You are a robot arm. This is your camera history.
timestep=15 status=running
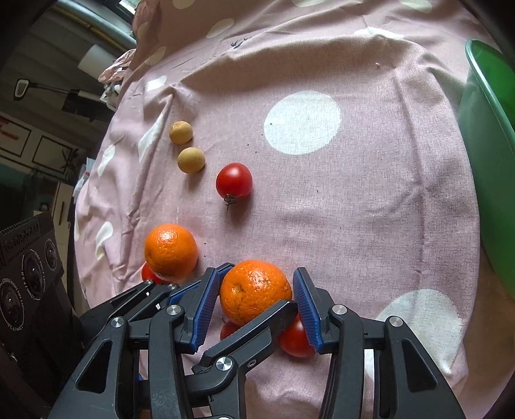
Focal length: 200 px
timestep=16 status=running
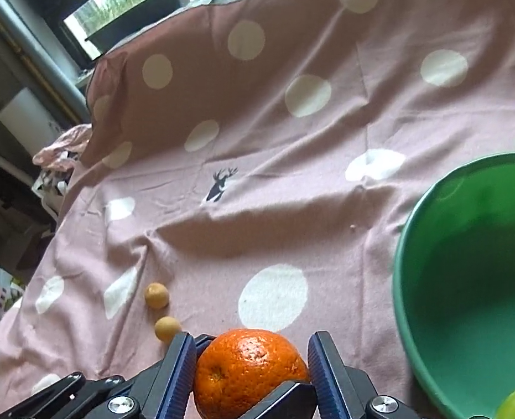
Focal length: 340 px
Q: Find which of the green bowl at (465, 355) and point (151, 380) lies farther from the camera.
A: The green bowl at (465, 355)
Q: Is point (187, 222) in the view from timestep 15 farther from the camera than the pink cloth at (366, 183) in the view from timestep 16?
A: No
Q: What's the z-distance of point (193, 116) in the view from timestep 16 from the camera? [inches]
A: 23.1 in
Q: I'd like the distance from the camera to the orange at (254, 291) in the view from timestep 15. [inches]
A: 3.9 in
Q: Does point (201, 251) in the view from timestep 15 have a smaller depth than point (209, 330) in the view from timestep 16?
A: Yes
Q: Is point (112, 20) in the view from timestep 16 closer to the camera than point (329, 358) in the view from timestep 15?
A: No
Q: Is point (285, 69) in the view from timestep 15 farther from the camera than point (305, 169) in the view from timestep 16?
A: No
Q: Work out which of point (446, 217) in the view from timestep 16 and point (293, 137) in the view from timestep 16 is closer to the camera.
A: Point (446, 217) in the view from timestep 16
